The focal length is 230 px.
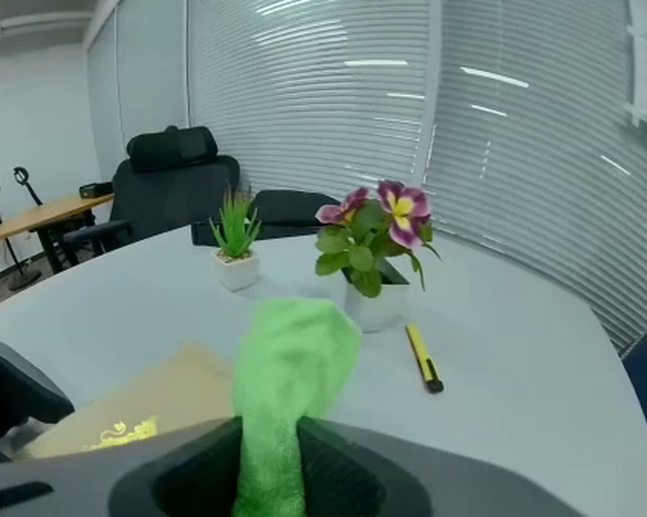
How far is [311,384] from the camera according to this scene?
0.332ft

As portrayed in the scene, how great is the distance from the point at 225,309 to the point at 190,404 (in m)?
0.16

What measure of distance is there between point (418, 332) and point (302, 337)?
0.19 metres

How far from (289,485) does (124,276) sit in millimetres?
381

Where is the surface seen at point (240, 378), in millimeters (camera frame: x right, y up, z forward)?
(-38, -56, 93)

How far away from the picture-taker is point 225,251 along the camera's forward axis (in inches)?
10.92

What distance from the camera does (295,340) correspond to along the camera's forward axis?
111 millimetres

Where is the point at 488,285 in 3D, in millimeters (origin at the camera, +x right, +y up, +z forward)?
(322, -39, 418)

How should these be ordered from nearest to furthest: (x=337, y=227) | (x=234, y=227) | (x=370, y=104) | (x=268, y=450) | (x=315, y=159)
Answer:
(x=268, y=450) < (x=337, y=227) < (x=234, y=227) < (x=370, y=104) < (x=315, y=159)

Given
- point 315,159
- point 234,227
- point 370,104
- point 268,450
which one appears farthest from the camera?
point 315,159

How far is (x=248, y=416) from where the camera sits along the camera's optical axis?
8.0 cm

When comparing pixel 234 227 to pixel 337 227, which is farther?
pixel 234 227

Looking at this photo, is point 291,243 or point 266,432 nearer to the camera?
point 266,432

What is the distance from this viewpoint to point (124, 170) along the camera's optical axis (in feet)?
2.64

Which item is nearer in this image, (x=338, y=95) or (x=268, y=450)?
(x=268, y=450)

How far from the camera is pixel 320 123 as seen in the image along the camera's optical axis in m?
0.74

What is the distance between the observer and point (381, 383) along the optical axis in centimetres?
18.9

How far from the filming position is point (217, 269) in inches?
11.16

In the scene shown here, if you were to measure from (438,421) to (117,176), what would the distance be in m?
1.35

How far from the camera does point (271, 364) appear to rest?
0.10 m

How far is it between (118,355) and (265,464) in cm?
19.8

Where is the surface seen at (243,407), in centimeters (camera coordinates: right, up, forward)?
(-3.3, -6.5, 8.3)

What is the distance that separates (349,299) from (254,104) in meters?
0.92
